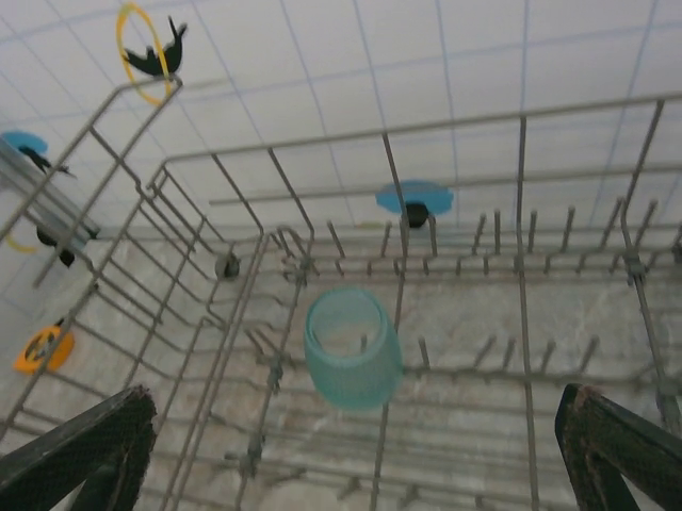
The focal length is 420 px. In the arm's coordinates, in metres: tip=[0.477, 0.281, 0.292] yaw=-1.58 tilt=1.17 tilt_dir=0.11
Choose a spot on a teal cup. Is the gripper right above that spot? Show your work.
Teal cup: pixel (352, 346)
Spot straight below the gripper: below the image
Offset right in the image ~ -0.040 m
Offset up in the image ~ 0.091 m
Image right, in the arm's axes = (cos(yaw), sin(yaw)) = (cos(-1.58), sin(-1.58)) = (-0.009, -1.000)
Image up, in the arm's axes = (-sin(yaw), cos(yaw)) = (1.000, -0.009)
Move = offset right * image right + offset up * image up = -0.040 * (-0.009, -1.000) + 0.091 * (1.000, -0.009) = (0.091, 0.039) m
New position = tip + move = (0.477, 0.281) + (0.091, 0.039) = (0.568, 0.320) m
Length of the move = sqrt(0.091**2 + 0.039**2) = 0.099 m
Lined up (within 0.02 m)? 0.099 >= 0.02, so no
